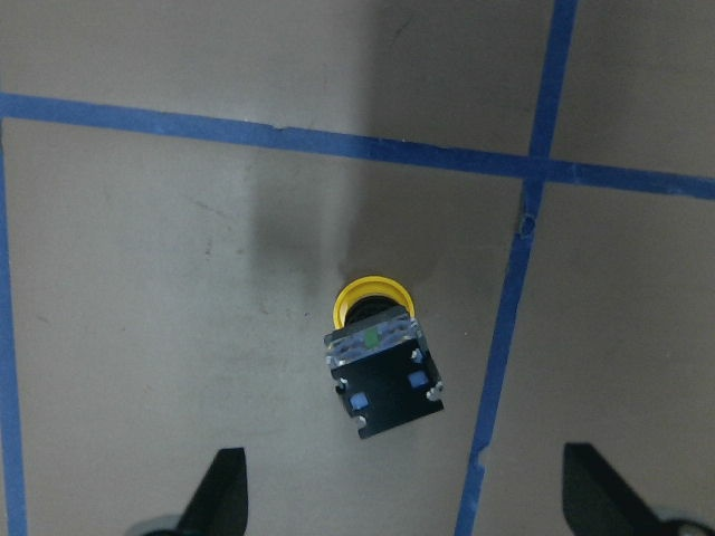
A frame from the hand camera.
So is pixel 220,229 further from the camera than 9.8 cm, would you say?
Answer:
yep
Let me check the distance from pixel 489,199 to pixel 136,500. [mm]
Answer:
I get 239 mm.
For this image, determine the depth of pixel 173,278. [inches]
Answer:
9.5 in from the camera.
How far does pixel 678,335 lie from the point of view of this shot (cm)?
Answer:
Roughly 26.5 cm from the viewpoint.
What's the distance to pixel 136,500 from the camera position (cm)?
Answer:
I'd say 27.4 cm.
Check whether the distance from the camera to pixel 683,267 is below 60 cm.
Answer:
yep
